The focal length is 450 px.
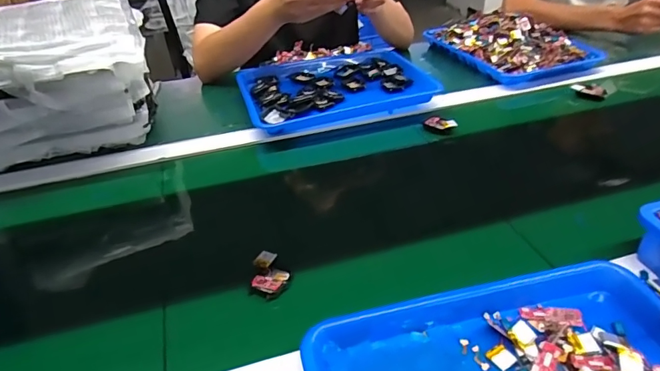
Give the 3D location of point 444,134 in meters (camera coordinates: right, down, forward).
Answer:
(0.186, -0.082, 0.731)

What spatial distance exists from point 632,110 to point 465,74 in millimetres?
611

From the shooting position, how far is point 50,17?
0.661m

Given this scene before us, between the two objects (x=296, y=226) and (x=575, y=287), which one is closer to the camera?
(x=575, y=287)

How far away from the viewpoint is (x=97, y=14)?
2.265 ft

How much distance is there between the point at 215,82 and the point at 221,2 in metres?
0.164

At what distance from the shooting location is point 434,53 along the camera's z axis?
3.380 feet

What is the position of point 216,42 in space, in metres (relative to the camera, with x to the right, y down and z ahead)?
(-0.202, -0.256, 0.806)

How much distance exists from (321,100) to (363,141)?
0.327 ft

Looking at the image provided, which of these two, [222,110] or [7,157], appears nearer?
[7,157]

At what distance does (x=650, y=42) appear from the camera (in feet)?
3.544

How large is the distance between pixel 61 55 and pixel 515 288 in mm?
629

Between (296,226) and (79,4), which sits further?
(296,226)

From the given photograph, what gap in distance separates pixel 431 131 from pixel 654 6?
59.0cm

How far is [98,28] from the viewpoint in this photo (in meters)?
0.642

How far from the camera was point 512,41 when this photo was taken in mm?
923

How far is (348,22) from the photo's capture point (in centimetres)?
105.8

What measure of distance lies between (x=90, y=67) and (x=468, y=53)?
0.688m

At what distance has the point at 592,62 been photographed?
86.1 cm

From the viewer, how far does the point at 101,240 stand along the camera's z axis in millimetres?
752

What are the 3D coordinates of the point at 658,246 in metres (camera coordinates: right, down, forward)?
(0.329, 0.061, 0.453)

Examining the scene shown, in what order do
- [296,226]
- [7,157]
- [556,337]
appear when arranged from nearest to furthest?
[556,337] → [7,157] → [296,226]

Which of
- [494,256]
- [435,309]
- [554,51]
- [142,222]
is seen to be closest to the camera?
[435,309]
